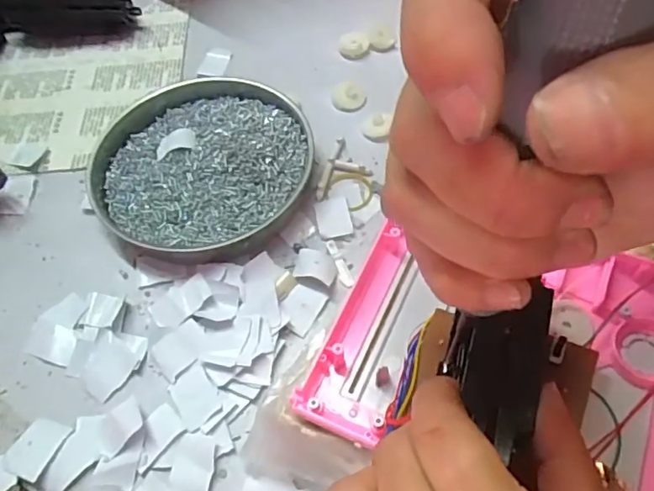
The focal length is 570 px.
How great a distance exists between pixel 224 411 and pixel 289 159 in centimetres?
15.8

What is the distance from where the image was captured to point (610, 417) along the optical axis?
0.799 feet

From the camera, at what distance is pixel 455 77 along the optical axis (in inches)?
4.22

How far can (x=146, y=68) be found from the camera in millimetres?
432

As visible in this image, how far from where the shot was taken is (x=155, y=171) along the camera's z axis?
1.188ft

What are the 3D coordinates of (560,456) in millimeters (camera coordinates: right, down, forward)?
(80, 72, 194)

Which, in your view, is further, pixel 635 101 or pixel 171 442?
pixel 171 442

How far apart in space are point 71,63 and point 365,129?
9.37 inches

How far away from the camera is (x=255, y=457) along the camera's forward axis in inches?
10.18

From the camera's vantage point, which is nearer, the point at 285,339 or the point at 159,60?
the point at 285,339

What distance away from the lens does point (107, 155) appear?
36.9cm

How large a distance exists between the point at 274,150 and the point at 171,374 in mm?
151

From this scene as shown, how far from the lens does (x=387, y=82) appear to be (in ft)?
1.32

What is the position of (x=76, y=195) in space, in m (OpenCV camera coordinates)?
(-0.164, -0.033, 0.371)

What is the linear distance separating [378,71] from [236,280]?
0.20m

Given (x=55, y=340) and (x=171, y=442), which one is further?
(x=55, y=340)

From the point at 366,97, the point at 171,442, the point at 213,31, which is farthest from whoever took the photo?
the point at 213,31

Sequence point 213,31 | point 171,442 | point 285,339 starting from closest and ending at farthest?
point 171,442, point 285,339, point 213,31

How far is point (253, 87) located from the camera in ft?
1.26

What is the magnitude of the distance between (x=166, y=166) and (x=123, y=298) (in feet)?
0.30

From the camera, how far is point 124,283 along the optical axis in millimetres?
333

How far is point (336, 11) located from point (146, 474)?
14.05 inches

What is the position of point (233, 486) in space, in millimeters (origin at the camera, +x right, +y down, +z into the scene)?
(-44, 114, 268)
